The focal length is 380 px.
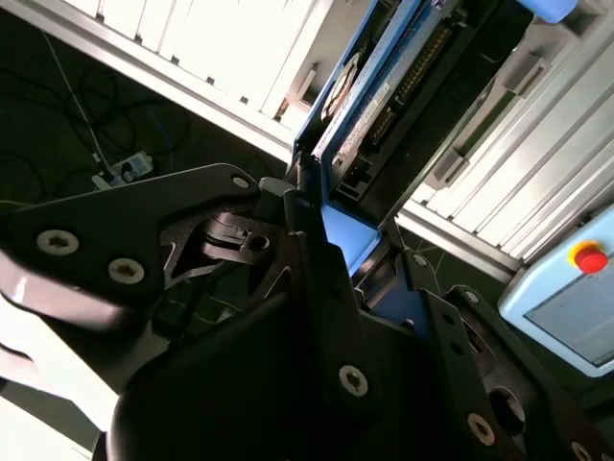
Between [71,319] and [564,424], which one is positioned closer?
[71,319]

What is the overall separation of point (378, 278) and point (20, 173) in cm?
162.2

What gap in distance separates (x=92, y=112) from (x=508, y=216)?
1.280 m

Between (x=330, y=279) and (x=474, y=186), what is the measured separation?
0.404 metres

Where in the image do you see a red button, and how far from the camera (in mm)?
(589, 257), 417 mm

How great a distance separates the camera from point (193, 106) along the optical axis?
40.6 cm

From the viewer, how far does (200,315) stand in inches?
62.68

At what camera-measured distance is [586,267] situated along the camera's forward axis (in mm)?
422

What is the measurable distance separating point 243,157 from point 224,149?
6.7 cm

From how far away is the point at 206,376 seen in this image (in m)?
0.062

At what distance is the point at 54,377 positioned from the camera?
0.223 ft

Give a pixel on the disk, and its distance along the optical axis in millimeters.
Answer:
(379, 92), 129 millimeters

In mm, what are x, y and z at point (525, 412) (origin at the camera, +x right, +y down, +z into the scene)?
(54, 45, 92)

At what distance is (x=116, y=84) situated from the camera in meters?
1.190

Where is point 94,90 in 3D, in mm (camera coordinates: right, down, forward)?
(-674, -440, 1202)

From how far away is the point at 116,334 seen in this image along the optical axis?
6.7 centimetres

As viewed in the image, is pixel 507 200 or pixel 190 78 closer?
pixel 190 78

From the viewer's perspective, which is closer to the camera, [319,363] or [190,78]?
[319,363]

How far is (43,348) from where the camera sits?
6.6 centimetres
